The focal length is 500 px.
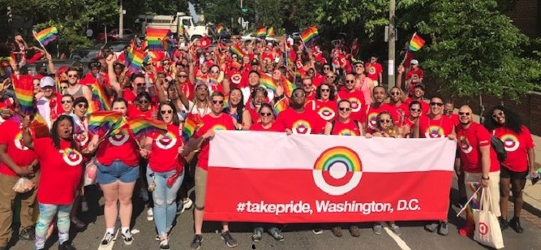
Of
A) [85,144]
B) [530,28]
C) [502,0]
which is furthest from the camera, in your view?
[530,28]

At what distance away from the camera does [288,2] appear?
6200cm

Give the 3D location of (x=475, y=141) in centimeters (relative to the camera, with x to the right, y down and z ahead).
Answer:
(234, 19, 571)

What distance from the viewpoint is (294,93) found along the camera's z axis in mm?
6066

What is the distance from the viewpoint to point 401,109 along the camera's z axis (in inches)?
274

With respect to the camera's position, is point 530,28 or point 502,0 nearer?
point 502,0

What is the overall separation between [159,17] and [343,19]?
1241 inches

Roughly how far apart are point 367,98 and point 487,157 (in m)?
3.50

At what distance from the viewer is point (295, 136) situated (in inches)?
223

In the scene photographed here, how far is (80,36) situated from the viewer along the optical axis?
2912 cm

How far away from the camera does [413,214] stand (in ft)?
19.6

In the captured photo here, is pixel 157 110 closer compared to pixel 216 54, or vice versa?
pixel 157 110

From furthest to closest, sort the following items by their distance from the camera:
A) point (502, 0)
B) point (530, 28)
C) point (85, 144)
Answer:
1. point (530, 28)
2. point (502, 0)
3. point (85, 144)

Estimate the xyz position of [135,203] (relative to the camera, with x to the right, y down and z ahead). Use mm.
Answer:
(-1894, 1095, 6984)

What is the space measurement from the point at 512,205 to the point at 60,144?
6.00 m

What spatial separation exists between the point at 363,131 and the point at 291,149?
4.44 ft

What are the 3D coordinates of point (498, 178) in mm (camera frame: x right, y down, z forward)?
(2631, 613, 5766)

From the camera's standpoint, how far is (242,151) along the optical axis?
5590 mm

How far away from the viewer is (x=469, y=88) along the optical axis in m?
8.85

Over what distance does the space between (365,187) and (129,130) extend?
2739 mm

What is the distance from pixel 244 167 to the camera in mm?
5625

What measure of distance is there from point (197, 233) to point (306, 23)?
173ft
